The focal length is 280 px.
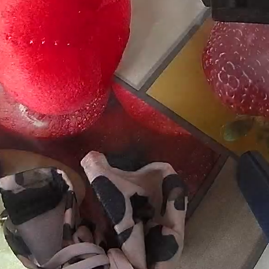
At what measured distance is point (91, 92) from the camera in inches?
3.84

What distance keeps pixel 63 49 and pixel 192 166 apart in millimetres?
70

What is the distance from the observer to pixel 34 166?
113 mm

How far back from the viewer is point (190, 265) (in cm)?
10.1

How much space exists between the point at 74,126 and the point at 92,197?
1.27 inches

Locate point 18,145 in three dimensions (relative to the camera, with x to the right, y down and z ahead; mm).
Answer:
(-50, 6, 116)

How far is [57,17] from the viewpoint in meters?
0.074

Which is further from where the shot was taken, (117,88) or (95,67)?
(117,88)

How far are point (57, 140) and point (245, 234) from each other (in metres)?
0.088

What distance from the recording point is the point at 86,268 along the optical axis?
0.252ft

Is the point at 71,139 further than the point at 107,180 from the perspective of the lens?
Yes

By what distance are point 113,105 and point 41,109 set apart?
0.135 ft

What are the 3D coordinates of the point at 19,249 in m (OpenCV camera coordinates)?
(-0.038, 0.041, 0.086)

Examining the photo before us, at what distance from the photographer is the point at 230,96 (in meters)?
0.130

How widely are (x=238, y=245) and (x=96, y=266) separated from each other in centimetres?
5.8

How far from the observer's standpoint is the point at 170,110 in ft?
0.415

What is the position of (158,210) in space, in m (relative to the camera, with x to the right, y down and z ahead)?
(0.008, 0.025, 0.092)

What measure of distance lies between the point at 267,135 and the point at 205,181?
1.51 inches

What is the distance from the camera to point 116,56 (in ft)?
0.337

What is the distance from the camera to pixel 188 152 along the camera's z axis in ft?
0.392

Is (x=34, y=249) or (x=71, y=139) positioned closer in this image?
(x=34, y=249)
